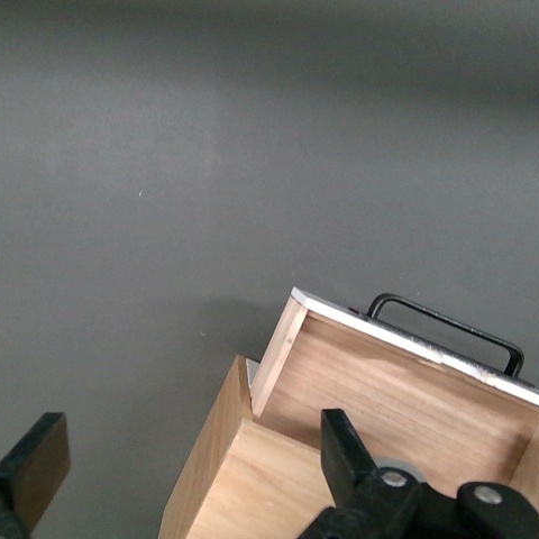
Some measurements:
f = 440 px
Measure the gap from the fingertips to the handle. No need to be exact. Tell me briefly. Something like 43 cm.
